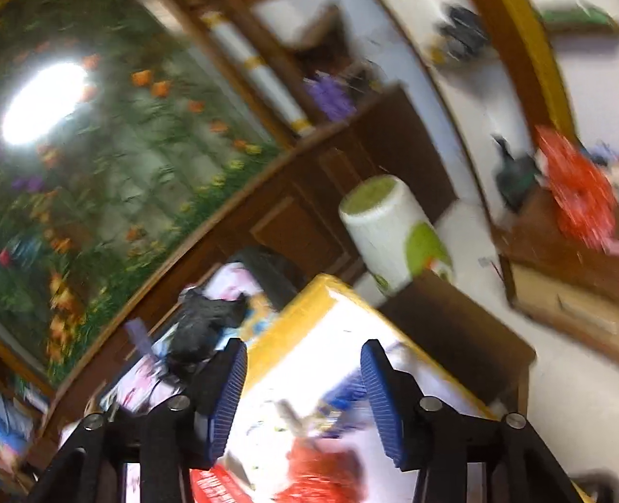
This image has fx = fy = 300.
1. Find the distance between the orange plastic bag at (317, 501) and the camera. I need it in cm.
13.4 cm
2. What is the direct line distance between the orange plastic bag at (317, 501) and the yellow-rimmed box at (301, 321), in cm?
16.8 cm
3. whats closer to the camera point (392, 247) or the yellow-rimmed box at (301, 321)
The yellow-rimmed box at (301, 321)
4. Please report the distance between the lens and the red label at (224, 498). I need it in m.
0.166 m
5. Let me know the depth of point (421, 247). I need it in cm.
108.2 cm
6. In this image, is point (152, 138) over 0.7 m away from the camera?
Yes
